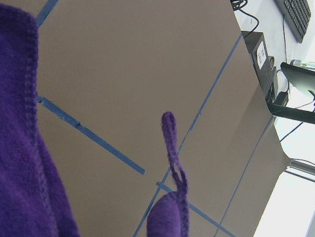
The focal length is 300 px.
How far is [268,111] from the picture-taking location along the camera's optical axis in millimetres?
1003

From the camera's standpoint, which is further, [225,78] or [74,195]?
[225,78]

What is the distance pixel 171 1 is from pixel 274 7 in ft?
2.327

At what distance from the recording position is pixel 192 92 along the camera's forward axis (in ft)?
2.057

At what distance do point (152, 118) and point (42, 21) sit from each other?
0.860 ft

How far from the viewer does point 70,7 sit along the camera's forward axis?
1.205 ft

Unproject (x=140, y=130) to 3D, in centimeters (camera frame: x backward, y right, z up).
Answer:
(-53.0, -3.1, -2.2)

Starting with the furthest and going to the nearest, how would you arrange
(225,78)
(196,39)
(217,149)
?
1. (217,149)
2. (225,78)
3. (196,39)

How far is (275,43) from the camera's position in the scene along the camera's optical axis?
3.855ft

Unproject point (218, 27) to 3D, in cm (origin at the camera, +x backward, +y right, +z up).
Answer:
(-64.3, 12.7, 18.9)

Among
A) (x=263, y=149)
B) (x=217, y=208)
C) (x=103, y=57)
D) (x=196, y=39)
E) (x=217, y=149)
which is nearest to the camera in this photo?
(x=103, y=57)

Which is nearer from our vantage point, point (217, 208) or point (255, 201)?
point (217, 208)

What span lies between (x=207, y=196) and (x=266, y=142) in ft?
1.233

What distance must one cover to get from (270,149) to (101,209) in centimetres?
80.1

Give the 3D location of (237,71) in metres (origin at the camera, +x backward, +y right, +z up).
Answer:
(-0.764, 0.199, 0.117)

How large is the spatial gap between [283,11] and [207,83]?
0.676m

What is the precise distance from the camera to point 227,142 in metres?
0.823

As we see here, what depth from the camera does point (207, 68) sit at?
2.129 feet

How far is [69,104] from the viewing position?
1.317 feet

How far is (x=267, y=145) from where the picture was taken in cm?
108.8

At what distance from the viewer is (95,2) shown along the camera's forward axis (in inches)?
15.47

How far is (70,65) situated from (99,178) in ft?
0.624
